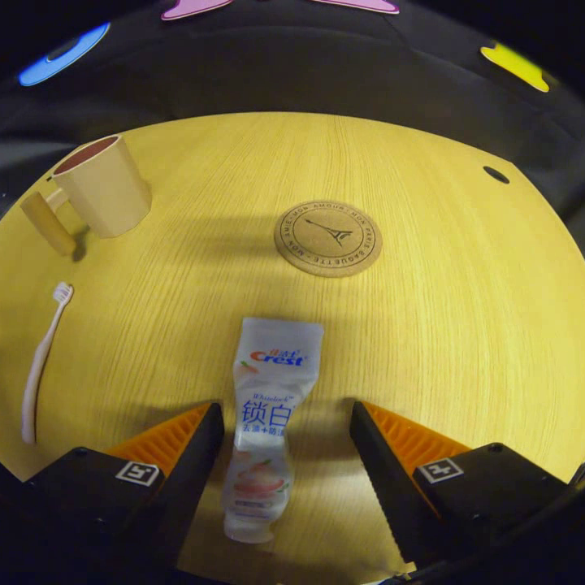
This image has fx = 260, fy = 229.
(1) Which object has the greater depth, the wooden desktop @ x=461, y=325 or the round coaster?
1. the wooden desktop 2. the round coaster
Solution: 2. the round coaster
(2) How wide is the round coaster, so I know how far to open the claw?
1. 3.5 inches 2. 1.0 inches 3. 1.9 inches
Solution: 1. 3.5 inches
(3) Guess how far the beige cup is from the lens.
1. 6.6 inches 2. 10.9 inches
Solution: 1. 6.6 inches
